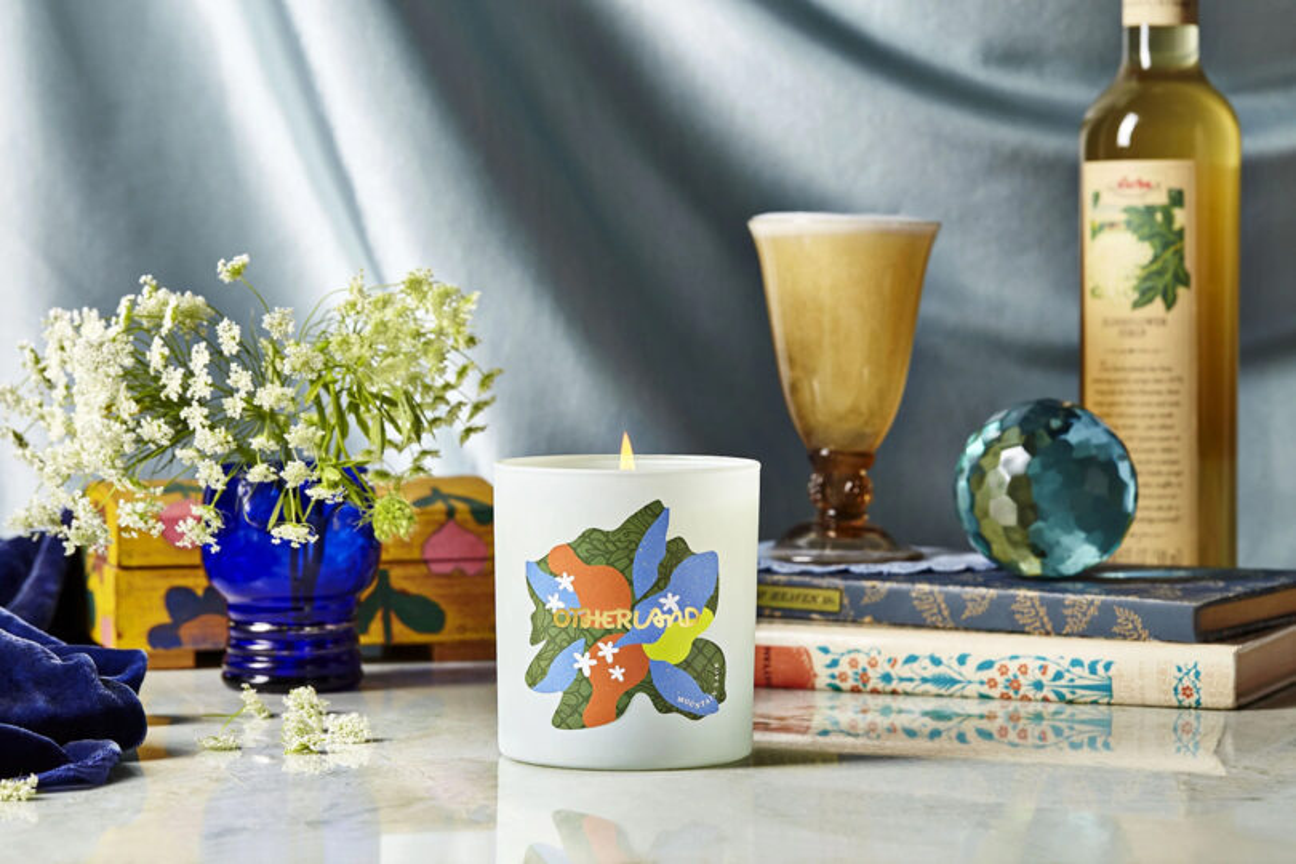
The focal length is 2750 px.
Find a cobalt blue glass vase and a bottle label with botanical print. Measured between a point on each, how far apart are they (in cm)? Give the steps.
Cobalt blue glass vase: pixel (290, 591), depth ≈ 97.5 cm
Bottle label with botanical print: pixel (1146, 341), depth ≈ 110.5 cm
Difference across the image ≈ 33.9 cm
Depth difference = 110.5 - 97.5 = 13.0 cm
Straight-line distance = √(difference across the image² + depth difference²) = √(33.9² + 13.0²) = 36.3 cm
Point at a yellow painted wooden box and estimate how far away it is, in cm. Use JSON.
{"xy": [388, 608], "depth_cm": 105.1}
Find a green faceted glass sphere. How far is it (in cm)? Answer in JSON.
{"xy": [1045, 490], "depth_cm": 99.3}
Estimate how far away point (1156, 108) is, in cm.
109.7
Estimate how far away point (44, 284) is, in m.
1.208
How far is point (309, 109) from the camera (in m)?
1.233
